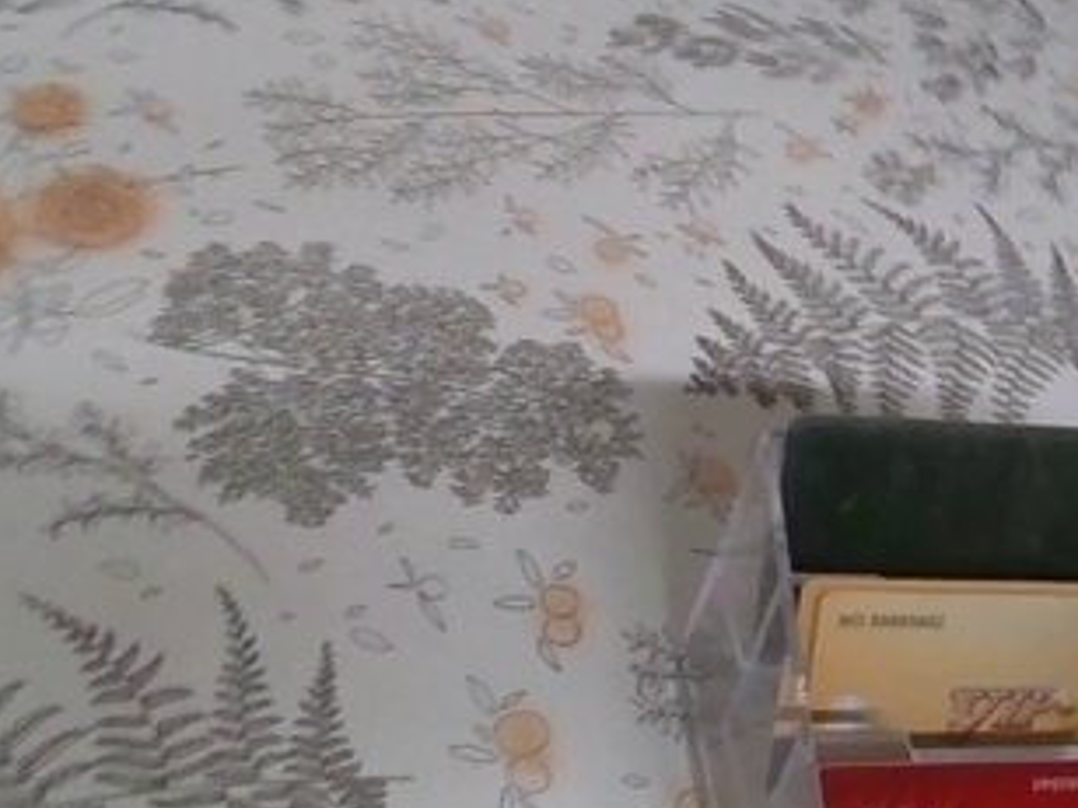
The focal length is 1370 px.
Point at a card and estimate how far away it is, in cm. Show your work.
Location: (957, 666)
Edge pixels: (980, 585), (980, 743)
Size in the image = 743 - 585 = 158 px
Actual size ≈ 3.6 cm
Distance from the camera = focal length · actual size / size in the image = 1370 · 3.6 / 158 = 31.2 cm
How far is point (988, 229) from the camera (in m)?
0.450
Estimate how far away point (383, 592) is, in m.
0.327
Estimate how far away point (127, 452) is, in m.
0.331
